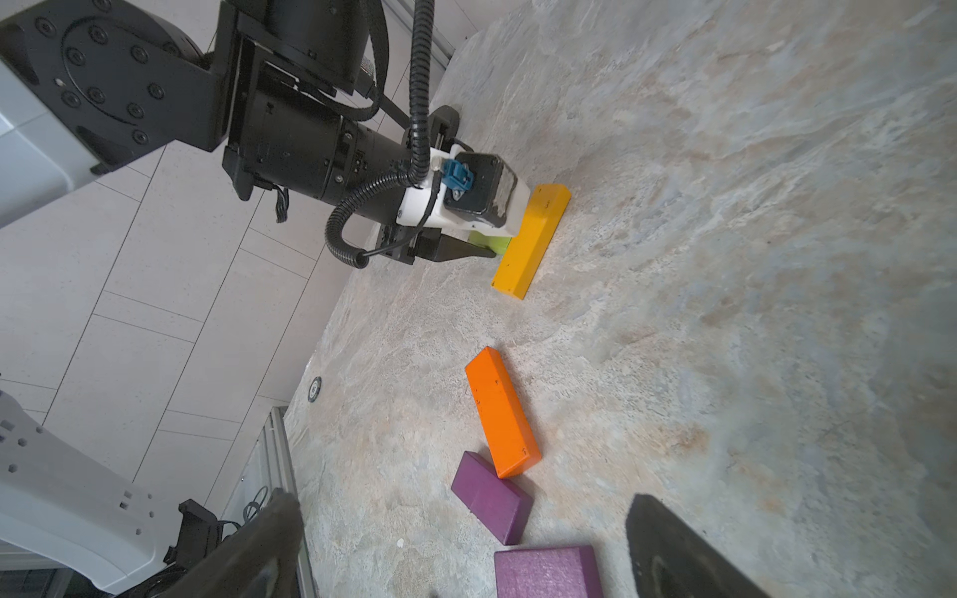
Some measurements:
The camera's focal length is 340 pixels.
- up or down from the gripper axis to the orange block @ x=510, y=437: down
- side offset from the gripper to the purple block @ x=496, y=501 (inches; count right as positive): +0.8
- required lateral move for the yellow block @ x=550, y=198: right
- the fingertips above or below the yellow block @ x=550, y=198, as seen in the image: below
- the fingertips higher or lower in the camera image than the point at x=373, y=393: lower
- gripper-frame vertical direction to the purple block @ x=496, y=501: down
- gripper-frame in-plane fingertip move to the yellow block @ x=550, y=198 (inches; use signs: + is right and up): (+2.7, +1.8)
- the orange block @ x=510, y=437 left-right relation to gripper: right
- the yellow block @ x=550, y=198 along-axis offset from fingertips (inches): 9.1
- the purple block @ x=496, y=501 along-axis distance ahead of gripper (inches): 3.4
